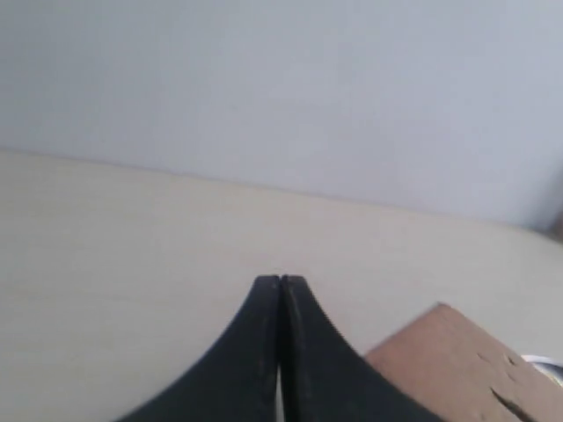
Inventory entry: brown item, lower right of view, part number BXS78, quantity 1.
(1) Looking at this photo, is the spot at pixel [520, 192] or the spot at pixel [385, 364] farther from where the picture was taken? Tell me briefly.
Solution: The spot at pixel [520, 192] is further.
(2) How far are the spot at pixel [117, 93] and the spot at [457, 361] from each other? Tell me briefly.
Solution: Close to 0.538 meters.
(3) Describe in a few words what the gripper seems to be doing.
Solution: Reaching toward a brown object
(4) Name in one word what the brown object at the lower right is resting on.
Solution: Table
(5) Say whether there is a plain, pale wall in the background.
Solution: Yes, there is a plain, pale wall in the background.
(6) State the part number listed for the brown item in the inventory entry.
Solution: BXS78
